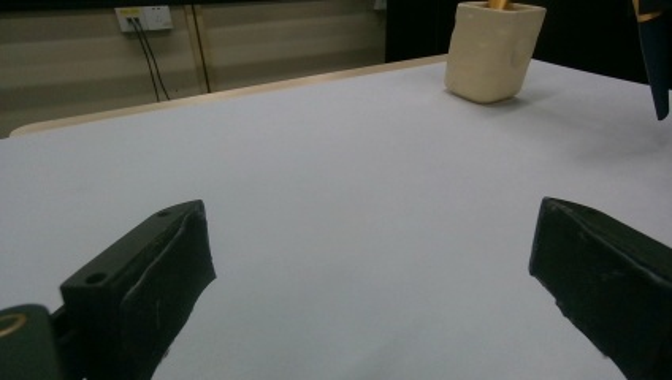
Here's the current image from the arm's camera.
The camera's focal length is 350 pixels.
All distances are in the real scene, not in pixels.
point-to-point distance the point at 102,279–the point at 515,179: 30.6 centimetres
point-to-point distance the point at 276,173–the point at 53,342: 24.9 centimetres
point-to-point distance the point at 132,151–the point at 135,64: 116.4 centimetres
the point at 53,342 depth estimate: 4.9 centimetres
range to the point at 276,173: 29.6 centimetres
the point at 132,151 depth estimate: 32.3 centimetres
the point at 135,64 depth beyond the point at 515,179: 96.3 centimetres
